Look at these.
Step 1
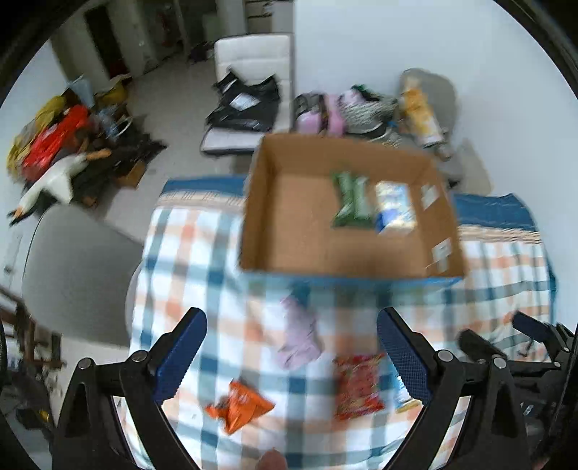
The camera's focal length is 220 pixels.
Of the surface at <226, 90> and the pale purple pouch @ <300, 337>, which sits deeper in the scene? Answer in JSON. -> {"result": "surface at <226, 90>"}
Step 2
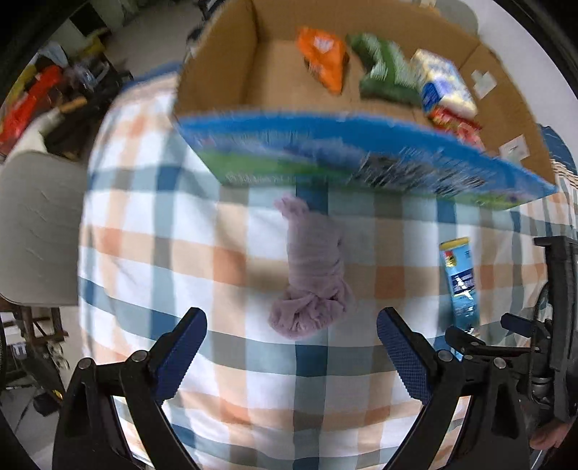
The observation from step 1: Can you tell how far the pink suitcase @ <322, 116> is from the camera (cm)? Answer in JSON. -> {"result_cm": 89.0}
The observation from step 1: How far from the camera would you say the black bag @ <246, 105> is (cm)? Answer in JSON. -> {"result_cm": 90.2}
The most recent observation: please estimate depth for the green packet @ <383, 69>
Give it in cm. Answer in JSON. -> {"result_cm": 17.0}
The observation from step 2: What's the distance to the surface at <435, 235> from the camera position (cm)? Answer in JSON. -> {"result_cm": 19.4}
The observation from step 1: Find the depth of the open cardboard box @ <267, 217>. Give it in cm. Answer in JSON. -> {"result_cm": 40.0}
